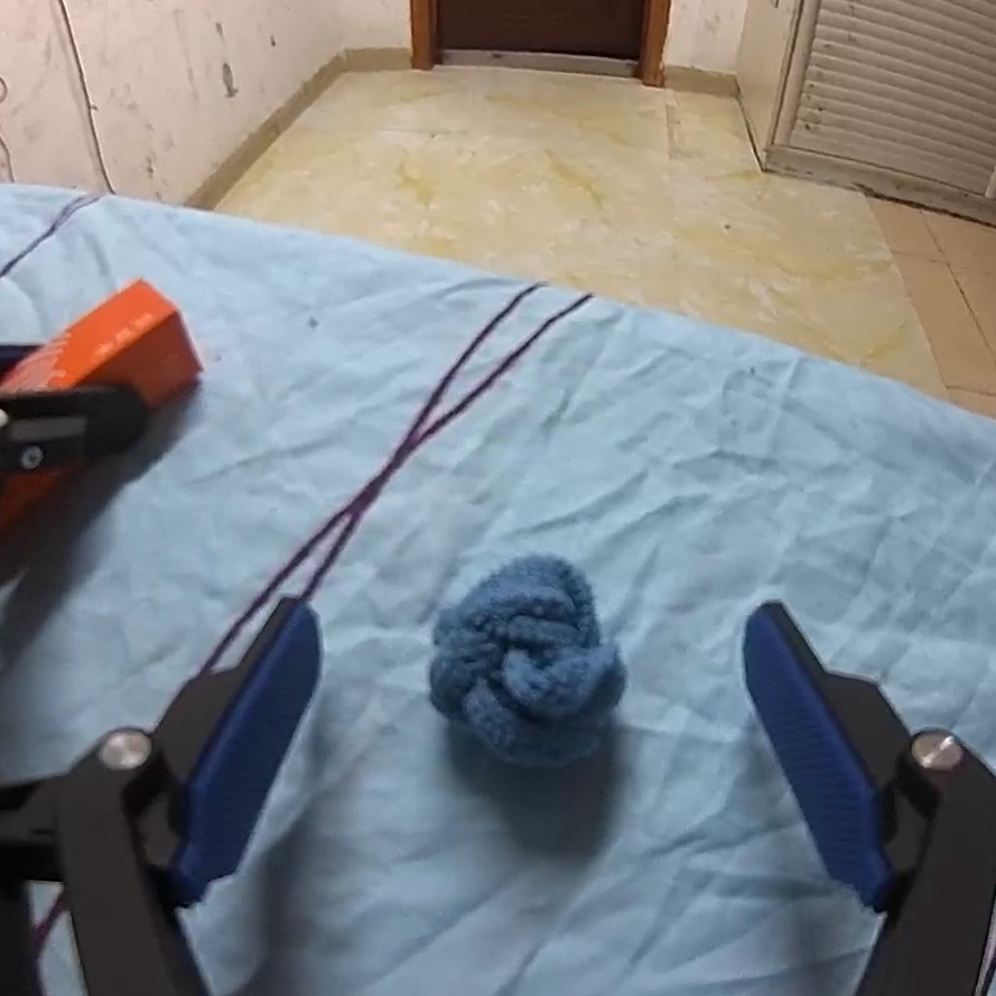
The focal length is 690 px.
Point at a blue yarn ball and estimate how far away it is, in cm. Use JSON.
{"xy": [528, 675], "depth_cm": 9.9}
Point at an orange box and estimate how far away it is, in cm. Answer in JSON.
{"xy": [129, 341], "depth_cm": 14.9}
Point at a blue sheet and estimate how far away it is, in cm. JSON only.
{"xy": [472, 973], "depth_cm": 9.0}
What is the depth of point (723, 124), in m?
1.972
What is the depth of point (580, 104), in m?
2.011
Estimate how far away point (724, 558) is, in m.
0.143
